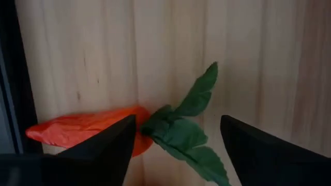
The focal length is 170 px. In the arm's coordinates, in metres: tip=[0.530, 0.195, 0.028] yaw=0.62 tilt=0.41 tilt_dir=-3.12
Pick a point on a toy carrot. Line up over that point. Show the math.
Toy carrot: pixel (77, 128)
Where the gripper would land: (188, 117)
Gap right in the image ~ -0.075 m
Gap up in the image ~ -0.008 m
Image right, in the arm's axes = (cos(yaw), sin(yaw)) = (cos(0.62), sin(0.62)) = (0.814, 0.581)
Image up, in the arm's axes = (-sin(yaw), cos(yaw)) = (-0.581, 0.814)
Move = gap right * image right + gap up * image up = -0.075 * (0.814, 0.581) + (-0.008) * (-0.581, 0.814) = (-0.056, -0.050) m
Goal = tip + move = (0.530, 0.195) + (-0.056, -0.050) = (0.474, 0.145) m
Length of the move = sqrt((-0.056)**2 + (-0.050)**2) = 0.075 m
Already lined up (within 0.02 m)? 0.075 >= 0.02, so no
